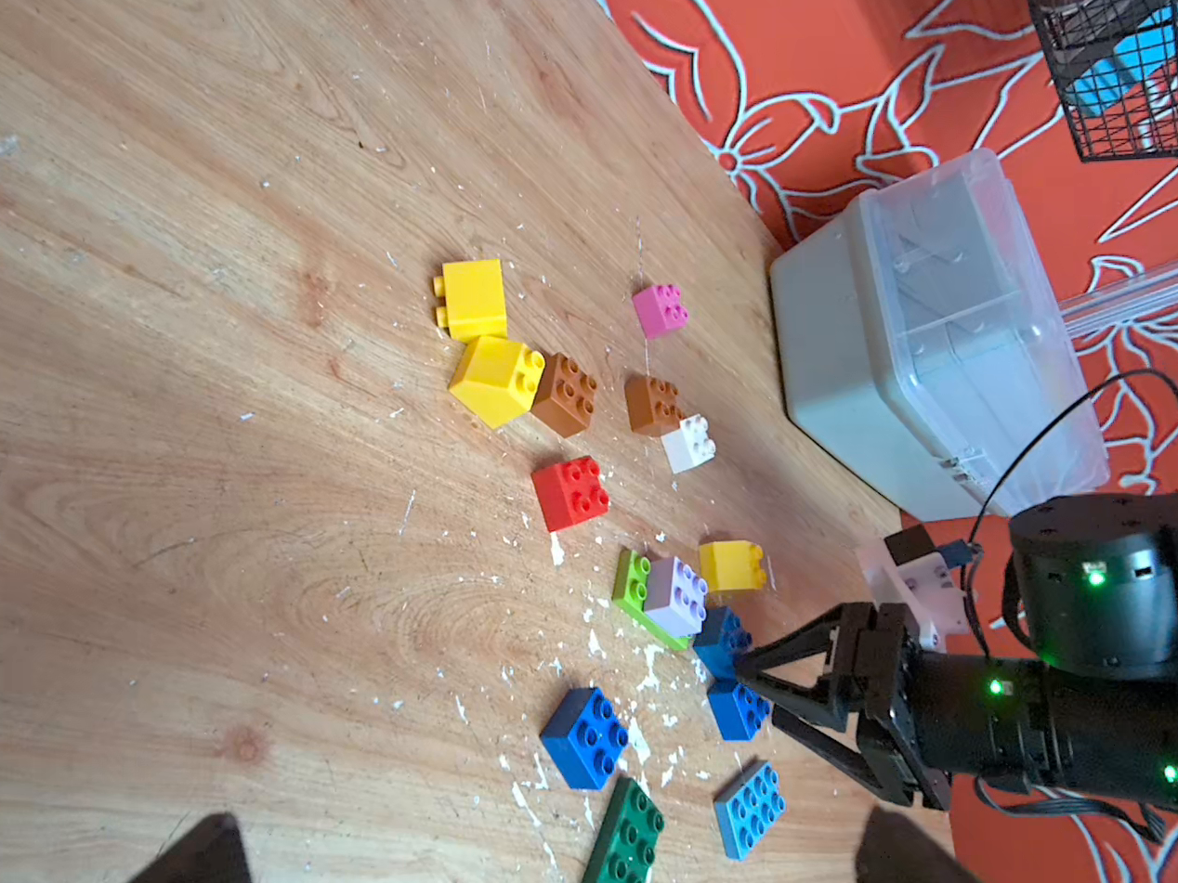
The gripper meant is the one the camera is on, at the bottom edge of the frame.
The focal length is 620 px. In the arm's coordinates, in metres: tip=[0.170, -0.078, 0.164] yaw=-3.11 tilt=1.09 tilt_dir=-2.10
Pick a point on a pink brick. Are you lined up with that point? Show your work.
Pink brick: at (659, 303)
Spot straight below the gripper: (198, 800)
Offset right in the picture: about 0.246 m
Offset up in the picture: about 0.296 m
Picture right, in the arm's axes = (cos(yaw), sin(yaw)) = (cos(-3.11), sin(-3.11)) = (-1.000, -0.032)
Picture up, in the arm's axes = (-sin(yaw), cos(yaw)) = (0.032, -1.000)
Move = offset right * picture right + offset up * picture up = 0.246 * (-1.000, -0.032) + 0.296 * (0.032, -1.000) = (-0.237, -0.304) m
New position = tip + move = (0.170, -0.078) + (-0.237, -0.304) = (-0.067, -0.382) m
Distance to move = sqrt((-0.237)^2 + (-0.304)^2) = 0.385 m
Lined up (within 0.02 m)? 0.385 >= 0.02, so no
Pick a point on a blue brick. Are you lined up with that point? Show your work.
Blue brick: at (583, 735)
Spot straight below the gripper: (198, 800)
Offset right in the picture: about 0.155 m
Offset up in the picture: about 0.020 m
Picture right, in the arm's axes = (cos(yaw), sin(yaw)) = (cos(-3.11), sin(-3.11)) = (-1.000, -0.032)
Picture up, in the arm's axes = (-sin(yaw), cos(yaw)) = (0.032, -1.000)
Move = offset right * picture right + offset up * picture up = 0.155 * (-1.000, -0.032) + 0.020 * (0.032, -1.000) = (-0.154, -0.025) m
New position = tip + move = (0.170, -0.078) + (-0.154, -0.025) = (0.016, -0.103) m
Distance to move = sqrt((-0.154)^2 + (-0.025)^2) = 0.156 m
Lined up (within 0.02 m)? 0.156 >= 0.02, so no
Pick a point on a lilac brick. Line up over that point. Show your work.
Lilac brick: at (677, 589)
Spot straight below the gripper: (198, 800)
Offset right in the picture: about 0.229 m
Offset up in the picture: about 0.096 m
Picture right, in the arm's axes = (cos(yaw), sin(yaw)) = (cos(-3.11), sin(-3.11)) = (-1.000, -0.032)
Picture up, in the arm's axes = (-sin(yaw), cos(yaw)) = (0.032, -1.000)
Move = offset right * picture right + offset up * picture up = 0.229 * (-1.000, -0.032) + 0.096 * (0.032, -1.000) = (-0.226, -0.103) m
New position = tip + move = (0.170, -0.078) + (-0.226, -0.103) = (-0.056, -0.181) m
Distance to move = sqrt((-0.226)^2 + (-0.103)^2) = 0.248 m
Lined up before the move (within 0.02 m)? 0.248 >= 0.02, so no
